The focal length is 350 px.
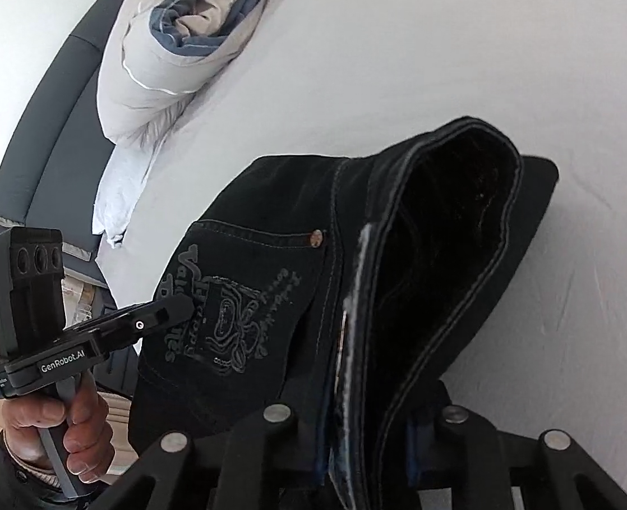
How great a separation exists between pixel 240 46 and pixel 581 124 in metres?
0.73

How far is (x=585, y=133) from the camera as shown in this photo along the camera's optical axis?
13.3 centimetres

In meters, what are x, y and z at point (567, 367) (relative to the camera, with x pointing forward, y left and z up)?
(0.113, -0.109, -0.050)

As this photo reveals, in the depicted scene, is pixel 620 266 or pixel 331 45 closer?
pixel 620 266

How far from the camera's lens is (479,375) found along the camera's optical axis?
0.14 metres

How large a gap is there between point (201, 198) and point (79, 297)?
4.496ft

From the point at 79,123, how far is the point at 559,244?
5.520ft

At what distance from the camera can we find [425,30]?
0.823ft

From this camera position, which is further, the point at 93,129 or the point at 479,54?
the point at 93,129

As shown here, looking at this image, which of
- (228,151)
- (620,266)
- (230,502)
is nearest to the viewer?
(230,502)

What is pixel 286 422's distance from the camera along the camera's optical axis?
7.7 cm

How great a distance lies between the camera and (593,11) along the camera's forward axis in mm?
135

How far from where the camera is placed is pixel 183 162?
59.8cm

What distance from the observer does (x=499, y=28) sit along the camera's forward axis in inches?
7.61

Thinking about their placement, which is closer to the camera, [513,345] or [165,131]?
[513,345]

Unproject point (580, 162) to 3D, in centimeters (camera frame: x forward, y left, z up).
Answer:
(13.2, -13.5, 4.9)

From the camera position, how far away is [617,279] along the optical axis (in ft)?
0.35

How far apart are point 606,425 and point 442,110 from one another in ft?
0.70

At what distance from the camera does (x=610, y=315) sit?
0.10 metres

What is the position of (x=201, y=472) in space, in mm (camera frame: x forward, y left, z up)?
(65, 28, -50)

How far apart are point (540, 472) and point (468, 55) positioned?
10.34 inches

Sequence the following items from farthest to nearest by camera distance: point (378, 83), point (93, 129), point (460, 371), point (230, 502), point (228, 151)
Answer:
point (93, 129) → point (228, 151) → point (378, 83) → point (460, 371) → point (230, 502)

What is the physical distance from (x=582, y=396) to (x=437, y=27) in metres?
0.30
